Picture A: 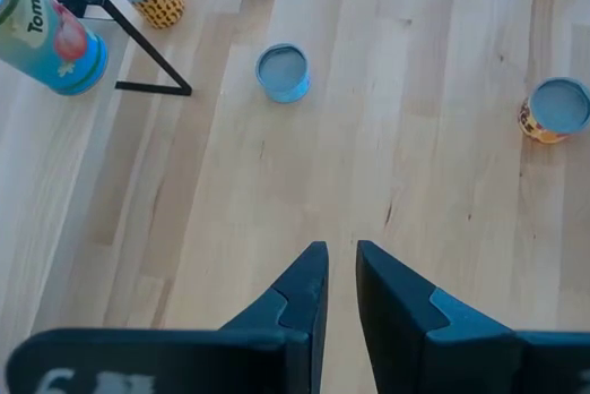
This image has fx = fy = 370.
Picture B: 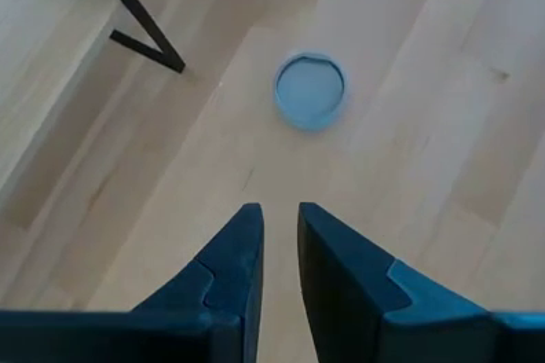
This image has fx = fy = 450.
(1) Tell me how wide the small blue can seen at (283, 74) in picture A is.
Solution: 6.6 cm
